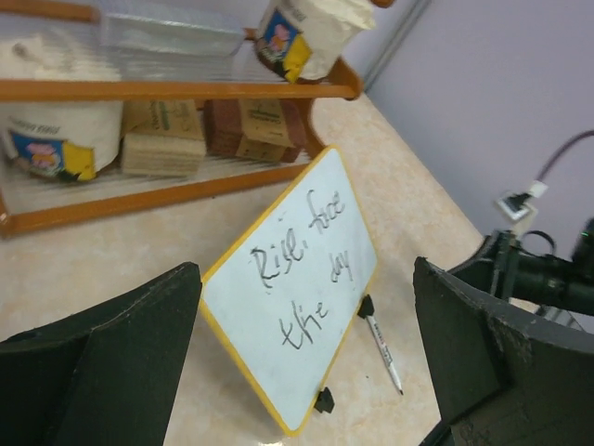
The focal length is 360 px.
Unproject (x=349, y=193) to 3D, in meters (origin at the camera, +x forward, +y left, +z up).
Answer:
(0.506, -0.066, 0.042)

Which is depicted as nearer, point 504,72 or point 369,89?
point 504,72

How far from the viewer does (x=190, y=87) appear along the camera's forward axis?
1.301ft

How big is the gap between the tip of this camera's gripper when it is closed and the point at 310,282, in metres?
0.268

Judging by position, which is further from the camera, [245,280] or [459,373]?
[245,280]

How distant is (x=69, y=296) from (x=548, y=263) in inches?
21.19

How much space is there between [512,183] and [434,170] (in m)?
0.187

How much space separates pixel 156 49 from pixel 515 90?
712 millimetres

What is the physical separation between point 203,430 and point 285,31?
18.51 inches

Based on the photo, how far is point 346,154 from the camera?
75.7 centimetres

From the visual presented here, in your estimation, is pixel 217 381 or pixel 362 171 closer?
pixel 217 381

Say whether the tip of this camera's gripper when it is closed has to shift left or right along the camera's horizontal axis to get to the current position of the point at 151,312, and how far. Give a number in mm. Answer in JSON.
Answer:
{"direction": "left", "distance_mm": 43}

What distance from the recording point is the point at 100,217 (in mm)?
430

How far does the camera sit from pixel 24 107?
32.6cm

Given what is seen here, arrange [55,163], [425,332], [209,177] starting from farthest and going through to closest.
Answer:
[209,177] > [55,163] > [425,332]

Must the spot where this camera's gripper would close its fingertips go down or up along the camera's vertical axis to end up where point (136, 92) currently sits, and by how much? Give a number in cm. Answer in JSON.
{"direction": "up", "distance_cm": 14.8}

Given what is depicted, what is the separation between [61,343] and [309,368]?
36.3 cm

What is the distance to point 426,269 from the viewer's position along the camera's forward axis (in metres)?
0.136

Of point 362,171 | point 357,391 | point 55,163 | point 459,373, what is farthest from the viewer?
point 362,171

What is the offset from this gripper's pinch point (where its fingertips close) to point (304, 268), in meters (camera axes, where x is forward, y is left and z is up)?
(0.257, -0.003, -0.030)

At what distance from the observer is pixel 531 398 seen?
0.070 meters

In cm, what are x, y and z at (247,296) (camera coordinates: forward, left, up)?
(33.1, 5.0, -6.7)

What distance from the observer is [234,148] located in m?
0.547

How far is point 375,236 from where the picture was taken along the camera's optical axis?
2.121ft

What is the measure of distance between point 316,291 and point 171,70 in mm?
311

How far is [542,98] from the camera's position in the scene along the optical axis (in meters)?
0.725

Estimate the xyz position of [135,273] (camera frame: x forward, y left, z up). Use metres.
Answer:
(0.412, 0.191, -0.057)
